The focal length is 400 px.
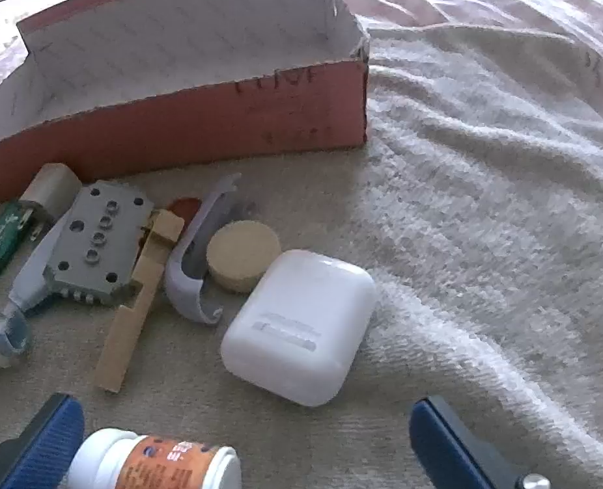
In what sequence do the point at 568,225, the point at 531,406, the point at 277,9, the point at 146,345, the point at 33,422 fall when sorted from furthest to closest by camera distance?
the point at 277,9 > the point at 568,225 > the point at 146,345 > the point at 531,406 > the point at 33,422

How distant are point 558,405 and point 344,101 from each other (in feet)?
0.55

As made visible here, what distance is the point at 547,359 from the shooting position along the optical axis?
132 millimetres

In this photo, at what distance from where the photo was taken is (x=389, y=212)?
7.17 inches

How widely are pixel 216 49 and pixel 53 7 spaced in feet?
0.51

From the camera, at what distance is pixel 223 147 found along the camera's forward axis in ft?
0.68

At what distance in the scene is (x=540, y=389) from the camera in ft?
0.41

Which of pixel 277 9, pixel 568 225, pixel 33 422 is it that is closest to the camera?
pixel 33 422

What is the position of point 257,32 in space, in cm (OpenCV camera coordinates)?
(-3.2, -18.3, 30.7)

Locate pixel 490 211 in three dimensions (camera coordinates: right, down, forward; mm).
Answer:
(93, -18, 180)

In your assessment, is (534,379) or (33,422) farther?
(534,379)

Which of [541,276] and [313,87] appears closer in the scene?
[541,276]

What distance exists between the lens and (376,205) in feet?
0.61

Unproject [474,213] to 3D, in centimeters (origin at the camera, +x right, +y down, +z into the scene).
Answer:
(8.4, -1.6, 18.0)

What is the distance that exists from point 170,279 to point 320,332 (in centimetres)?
6.2

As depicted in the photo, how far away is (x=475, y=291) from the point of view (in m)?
0.15

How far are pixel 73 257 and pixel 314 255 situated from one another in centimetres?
10.5

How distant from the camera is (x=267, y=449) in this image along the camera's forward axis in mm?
119

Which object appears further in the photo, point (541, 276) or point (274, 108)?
point (274, 108)

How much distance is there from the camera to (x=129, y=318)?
0.14 meters

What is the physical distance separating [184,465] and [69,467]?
3.7 cm

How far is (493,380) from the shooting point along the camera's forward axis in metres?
0.12

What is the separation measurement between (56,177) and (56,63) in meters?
0.20
